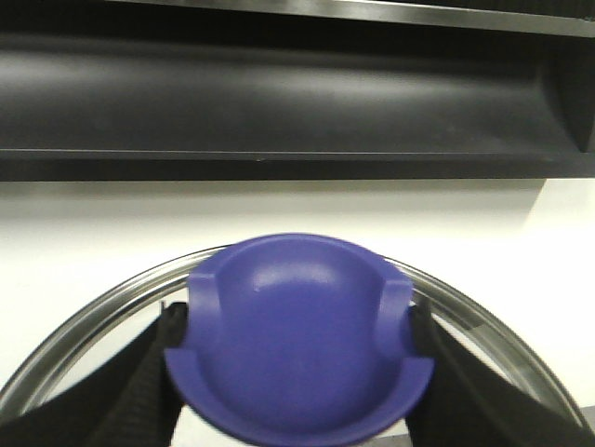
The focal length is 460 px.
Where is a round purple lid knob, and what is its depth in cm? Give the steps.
Location: (296, 356)
Opposite edges: (183, 340), (411, 340)
Span in pixels = 411 - 183 = 228 px
Physical span: about 5.3 cm
Distance = focal length * physical span / span in pixels = 460 * 5.3 / 228 = 10.7 cm
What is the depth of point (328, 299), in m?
0.121
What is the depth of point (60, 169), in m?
0.311
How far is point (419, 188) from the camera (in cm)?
45.5
